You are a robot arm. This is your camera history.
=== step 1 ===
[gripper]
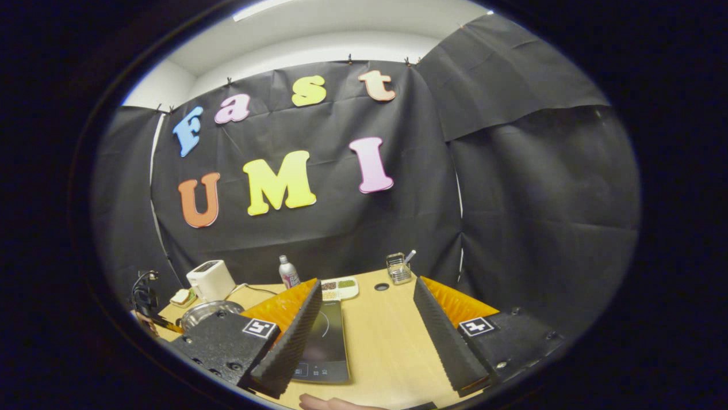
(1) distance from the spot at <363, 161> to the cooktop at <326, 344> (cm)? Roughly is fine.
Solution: 82 cm.
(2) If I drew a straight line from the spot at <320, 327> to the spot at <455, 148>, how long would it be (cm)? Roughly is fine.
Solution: 99 cm.
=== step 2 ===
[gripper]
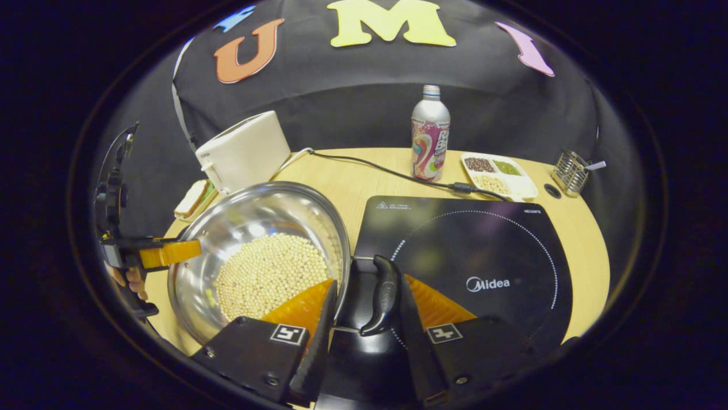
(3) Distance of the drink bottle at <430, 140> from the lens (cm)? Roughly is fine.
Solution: 27 cm.
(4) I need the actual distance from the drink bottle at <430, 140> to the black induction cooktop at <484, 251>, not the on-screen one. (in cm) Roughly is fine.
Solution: 21 cm.
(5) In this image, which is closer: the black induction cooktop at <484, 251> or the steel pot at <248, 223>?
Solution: The black induction cooktop.
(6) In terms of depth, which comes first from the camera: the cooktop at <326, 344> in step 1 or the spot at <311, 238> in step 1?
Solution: The cooktop at <326, 344> in step 1.
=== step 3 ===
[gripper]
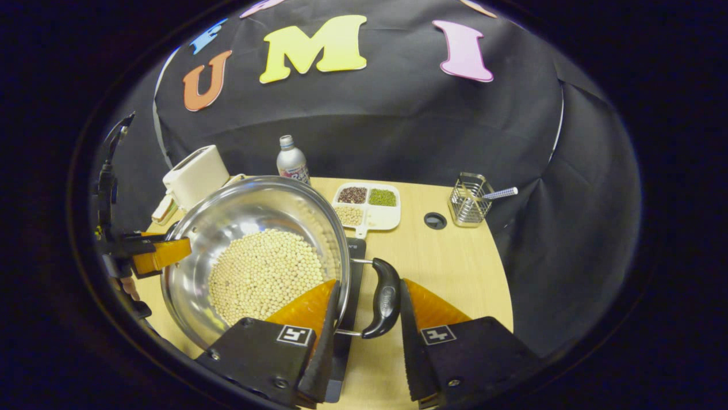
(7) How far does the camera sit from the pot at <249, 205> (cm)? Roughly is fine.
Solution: 23 cm.
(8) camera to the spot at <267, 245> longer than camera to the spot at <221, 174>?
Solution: No.
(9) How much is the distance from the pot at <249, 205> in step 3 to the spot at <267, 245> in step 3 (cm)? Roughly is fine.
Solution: 7 cm.
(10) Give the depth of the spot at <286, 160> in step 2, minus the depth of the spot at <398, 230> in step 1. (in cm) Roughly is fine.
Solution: -40 cm.
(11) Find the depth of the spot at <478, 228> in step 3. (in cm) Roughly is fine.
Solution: 36 cm.
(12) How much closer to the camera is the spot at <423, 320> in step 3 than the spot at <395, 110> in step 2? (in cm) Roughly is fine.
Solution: 40 cm.
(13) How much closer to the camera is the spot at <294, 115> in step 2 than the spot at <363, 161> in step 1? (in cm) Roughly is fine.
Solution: 36 cm.
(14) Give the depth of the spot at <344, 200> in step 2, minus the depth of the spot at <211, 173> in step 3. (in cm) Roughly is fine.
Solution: -14 cm.
